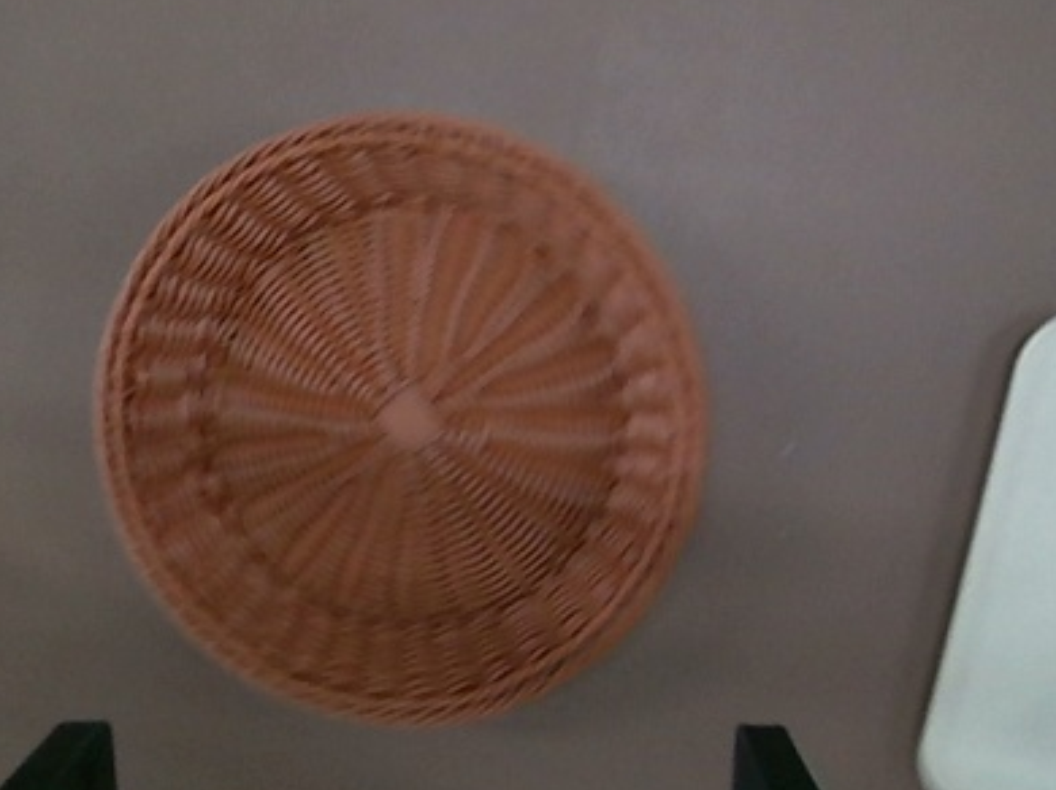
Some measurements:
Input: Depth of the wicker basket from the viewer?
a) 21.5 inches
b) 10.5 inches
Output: a)
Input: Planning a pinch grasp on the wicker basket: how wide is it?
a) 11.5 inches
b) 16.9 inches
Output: a)
